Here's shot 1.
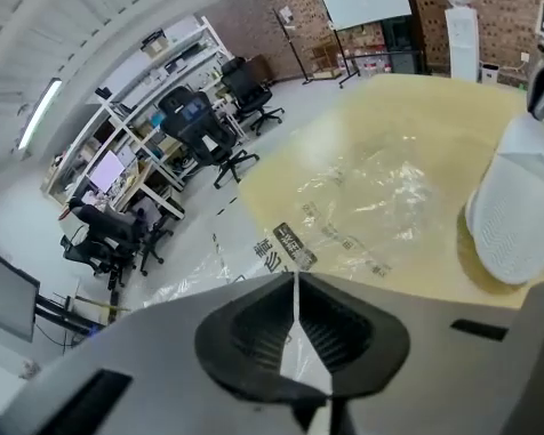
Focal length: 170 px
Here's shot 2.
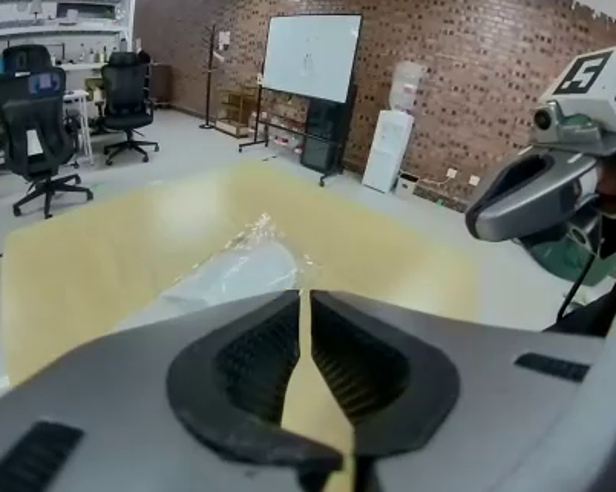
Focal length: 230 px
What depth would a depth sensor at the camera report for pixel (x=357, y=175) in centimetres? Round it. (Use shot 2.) 266
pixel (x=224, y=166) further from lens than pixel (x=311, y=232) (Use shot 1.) Yes
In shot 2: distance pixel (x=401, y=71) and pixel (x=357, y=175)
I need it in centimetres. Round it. 128
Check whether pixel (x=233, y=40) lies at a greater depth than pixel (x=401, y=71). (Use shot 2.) Yes
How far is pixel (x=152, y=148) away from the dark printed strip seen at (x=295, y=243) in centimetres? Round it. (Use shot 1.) 316
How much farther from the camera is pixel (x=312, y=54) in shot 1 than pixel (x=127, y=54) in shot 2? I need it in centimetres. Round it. 94
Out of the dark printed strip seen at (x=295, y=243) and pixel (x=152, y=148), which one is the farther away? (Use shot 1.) pixel (x=152, y=148)
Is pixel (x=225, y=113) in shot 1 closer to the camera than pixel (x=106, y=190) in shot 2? No
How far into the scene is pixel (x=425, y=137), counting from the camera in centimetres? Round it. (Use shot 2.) 211
